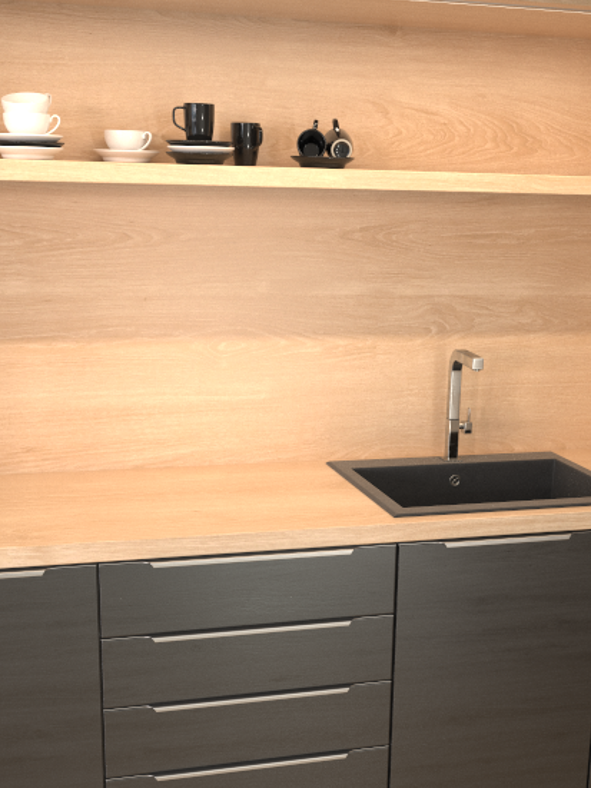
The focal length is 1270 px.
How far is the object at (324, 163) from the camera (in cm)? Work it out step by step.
Edge pixels: (292, 159), (350, 162)
True size ~ 13.0 cm
Apparent size = sqrt((350 - 292)**2 + (162 - 159)**2) = 58 px
Depth = focal length * true size / apparent size = 1270 * 13.0 / 58 = 284.7 cm
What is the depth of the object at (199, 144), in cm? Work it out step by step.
Edge pixels: (166, 142), (231, 144)
True size ~ 14.1 cm
Apparent size = sqrt((231 - 166)**2 + (144 - 142)**2) = 65 px
Depth = focal length * true size / apparent size = 1270 * 14.1 / 65 = 275.5 cm
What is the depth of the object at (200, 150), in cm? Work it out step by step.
Edge pixels: (167, 147), (233, 149)
True size ~ 14.3 cm
Apparent size = sqrt((233 - 167)**2 + (149 - 147)**2) = 66 px
Depth = focal length * true size / apparent size = 1270 * 14.3 / 66 = 275.2 cm
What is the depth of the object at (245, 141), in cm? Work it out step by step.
Edge pixels: (247, 121), (247, 166)
True size ~ 9.9 cm
Apparent size = 166 - 121 = 45 px
Depth = focal length * true size / apparent size = 1270 * 9.9 / 45 = 279.4 cm
